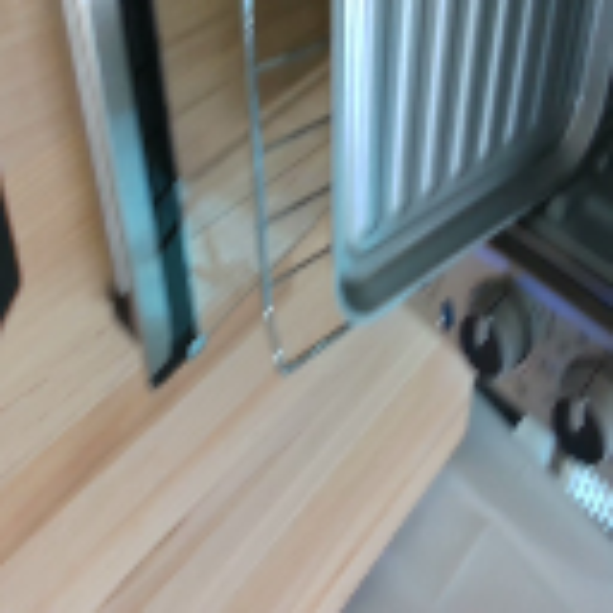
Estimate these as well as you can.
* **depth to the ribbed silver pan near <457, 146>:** 293 mm
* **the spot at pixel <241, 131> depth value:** 307 mm
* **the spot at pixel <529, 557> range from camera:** 788 mm
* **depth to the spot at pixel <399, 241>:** 285 mm
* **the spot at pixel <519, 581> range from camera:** 772 mm
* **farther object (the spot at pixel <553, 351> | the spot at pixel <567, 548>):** The spot at pixel <567, 548>
